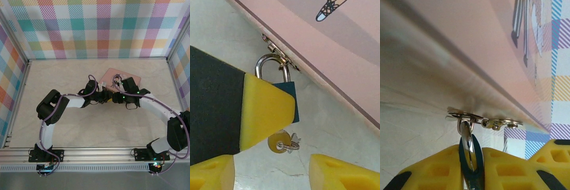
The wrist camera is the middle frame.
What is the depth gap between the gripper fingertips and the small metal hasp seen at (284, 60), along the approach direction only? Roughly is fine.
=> Moving straight along its axis, the tool tip reaches the level of the small metal hasp seen at (284, 60) after 0.04 metres.
